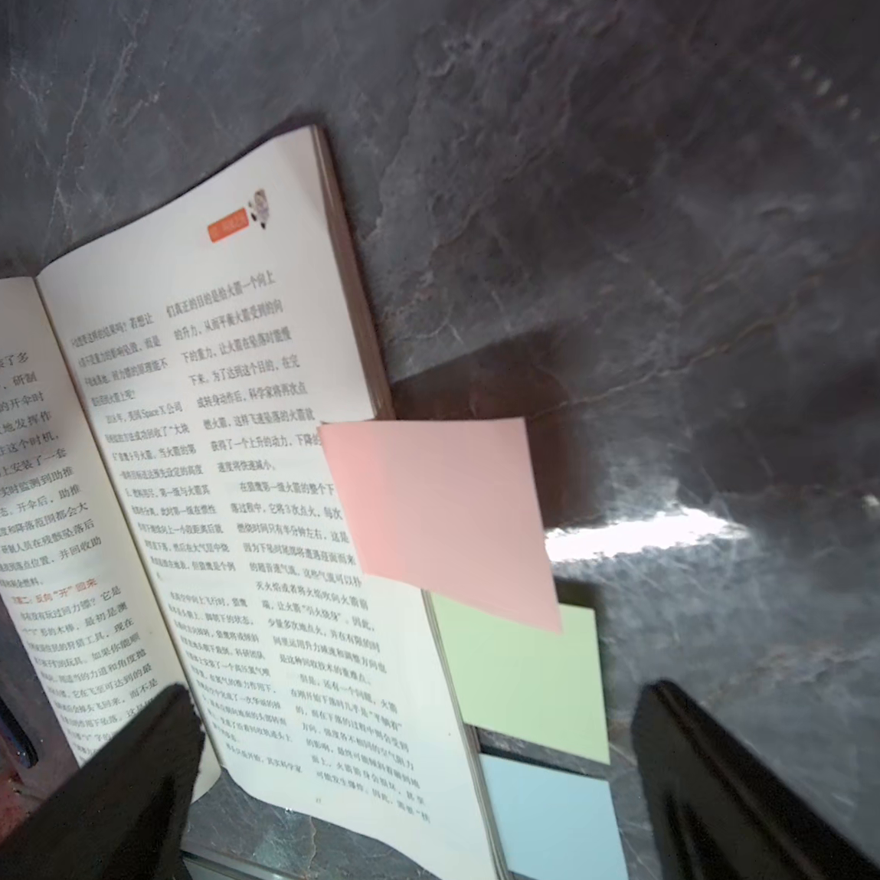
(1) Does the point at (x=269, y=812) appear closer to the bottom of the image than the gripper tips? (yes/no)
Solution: yes
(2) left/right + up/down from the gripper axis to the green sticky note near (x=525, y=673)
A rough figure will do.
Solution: 3 cm to the right; 5 cm down
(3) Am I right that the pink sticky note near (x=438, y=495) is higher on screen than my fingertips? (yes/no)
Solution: yes
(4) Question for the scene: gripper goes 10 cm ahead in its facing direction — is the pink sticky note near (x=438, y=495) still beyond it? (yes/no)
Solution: no
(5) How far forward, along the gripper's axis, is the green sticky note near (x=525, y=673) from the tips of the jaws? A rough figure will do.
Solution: 5 cm
